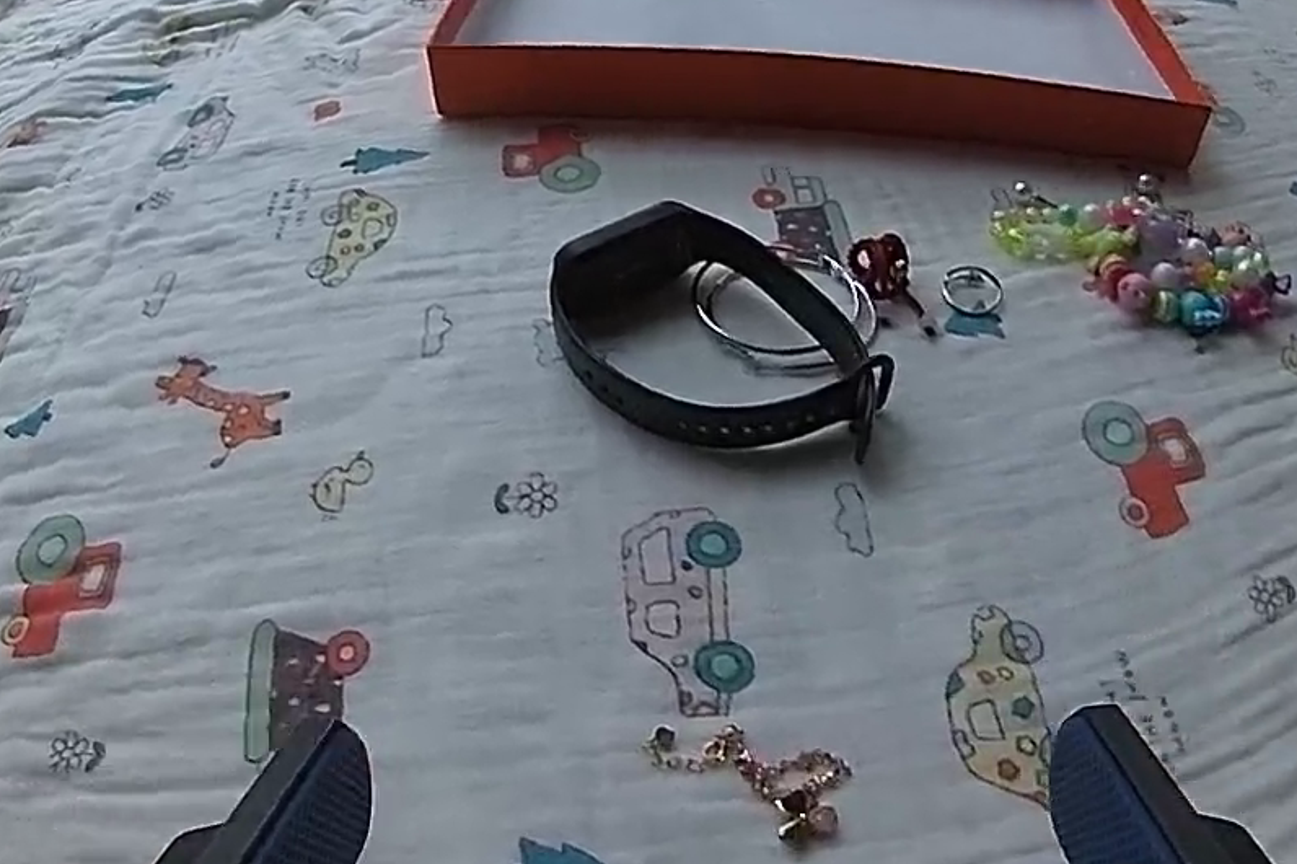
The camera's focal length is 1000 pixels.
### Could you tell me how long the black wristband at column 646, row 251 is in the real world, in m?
Somewhere around 0.098 m.

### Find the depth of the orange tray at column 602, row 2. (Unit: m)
Maybe 0.429 m.

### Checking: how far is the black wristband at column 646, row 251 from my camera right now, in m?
Maybe 0.284 m.

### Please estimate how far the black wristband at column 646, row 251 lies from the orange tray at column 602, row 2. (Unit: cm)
~21.0 cm

